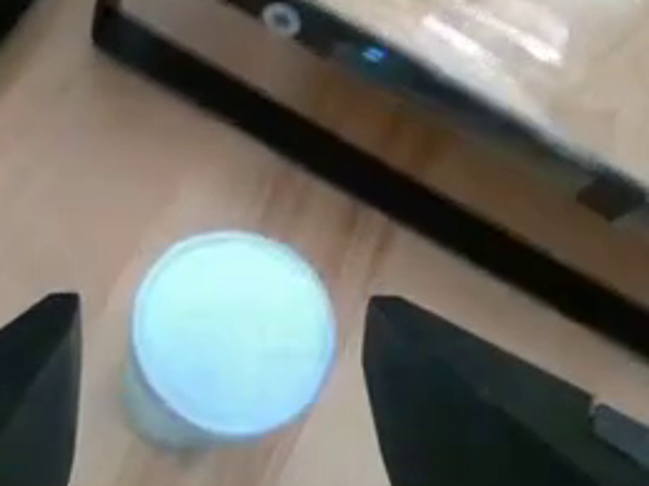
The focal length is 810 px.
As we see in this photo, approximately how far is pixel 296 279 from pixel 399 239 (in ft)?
0.258

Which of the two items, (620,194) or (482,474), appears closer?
(482,474)

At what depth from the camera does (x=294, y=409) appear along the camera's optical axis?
10.2 centimetres

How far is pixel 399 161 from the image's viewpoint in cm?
17.7

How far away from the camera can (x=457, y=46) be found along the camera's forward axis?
14.6cm

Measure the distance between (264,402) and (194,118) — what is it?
0.307 feet

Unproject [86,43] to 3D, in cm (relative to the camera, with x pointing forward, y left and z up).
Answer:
(17.7, 5.3, 4.5)

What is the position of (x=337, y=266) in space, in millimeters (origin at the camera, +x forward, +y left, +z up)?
(177, -2, -5)

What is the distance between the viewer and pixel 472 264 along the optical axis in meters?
0.186

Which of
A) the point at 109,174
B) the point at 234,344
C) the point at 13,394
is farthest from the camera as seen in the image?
the point at 109,174

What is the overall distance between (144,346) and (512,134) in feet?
0.258

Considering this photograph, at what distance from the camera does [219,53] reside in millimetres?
159

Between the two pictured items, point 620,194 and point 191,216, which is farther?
point 191,216

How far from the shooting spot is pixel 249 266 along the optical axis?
10.5 centimetres

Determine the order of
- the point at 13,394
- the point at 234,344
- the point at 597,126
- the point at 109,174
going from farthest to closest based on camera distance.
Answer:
the point at 109,174, the point at 597,126, the point at 234,344, the point at 13,394

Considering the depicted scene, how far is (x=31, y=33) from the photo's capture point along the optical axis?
0.572 ft

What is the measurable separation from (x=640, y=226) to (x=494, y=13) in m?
0.044

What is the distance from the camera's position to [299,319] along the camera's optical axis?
10.6 centimetres

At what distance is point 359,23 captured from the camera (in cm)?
14.2

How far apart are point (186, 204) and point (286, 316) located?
0.074m

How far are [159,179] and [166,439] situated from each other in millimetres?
55

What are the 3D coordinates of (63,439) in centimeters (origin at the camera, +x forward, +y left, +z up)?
(9.1, 3.0, -2.3)

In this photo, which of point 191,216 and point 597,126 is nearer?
point 597,126
